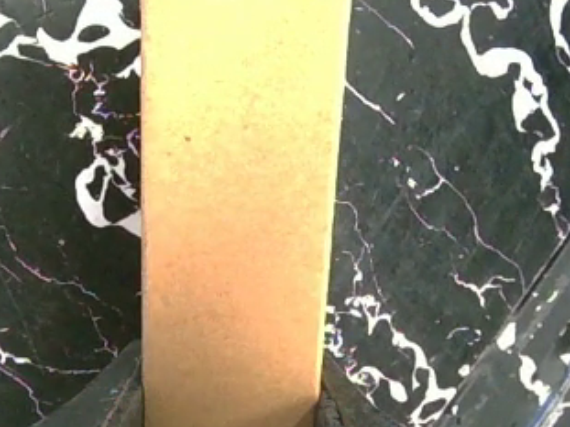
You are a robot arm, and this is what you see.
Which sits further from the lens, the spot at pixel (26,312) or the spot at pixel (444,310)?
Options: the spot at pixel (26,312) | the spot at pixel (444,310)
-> the spot at pixel (444,310)
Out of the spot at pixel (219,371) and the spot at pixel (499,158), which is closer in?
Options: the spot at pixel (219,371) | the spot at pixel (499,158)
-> the spot at pixel (219,371)
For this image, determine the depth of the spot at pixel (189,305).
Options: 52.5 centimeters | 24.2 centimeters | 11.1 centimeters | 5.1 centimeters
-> 11.1 centimeters
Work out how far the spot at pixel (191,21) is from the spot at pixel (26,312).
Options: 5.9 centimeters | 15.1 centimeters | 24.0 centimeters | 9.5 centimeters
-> 15.1 centimeters
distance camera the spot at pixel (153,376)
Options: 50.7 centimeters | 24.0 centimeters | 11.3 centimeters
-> 11.3 centimeters
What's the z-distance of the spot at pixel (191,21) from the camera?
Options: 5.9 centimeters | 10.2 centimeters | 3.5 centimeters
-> 10.2 centimeters
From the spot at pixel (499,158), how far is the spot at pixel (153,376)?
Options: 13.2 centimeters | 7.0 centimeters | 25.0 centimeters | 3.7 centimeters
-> 25.0 centimeters
